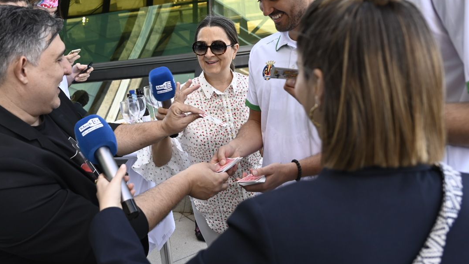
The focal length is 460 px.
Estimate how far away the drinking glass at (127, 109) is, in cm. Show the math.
Edge pixels: (128, 98), (128, 123)
Physical span ~ 24.1 cm
Apparent span = 123 - 98 = 25 px
Depth = focal length * physical span / apparent span = 460 * 24.1 / 25 = 443.4 cm
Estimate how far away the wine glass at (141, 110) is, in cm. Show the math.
Edge pixels: (140, 95), (141, 121)
Physical span ~ 24.7 cm
Apparent span = sqrt((141 - 140)**2 + (121 - 95)**2) = 26 px
Depth = focal length * physical span / apparent span = 460 * 24.7 / 26 = 437.0 cm
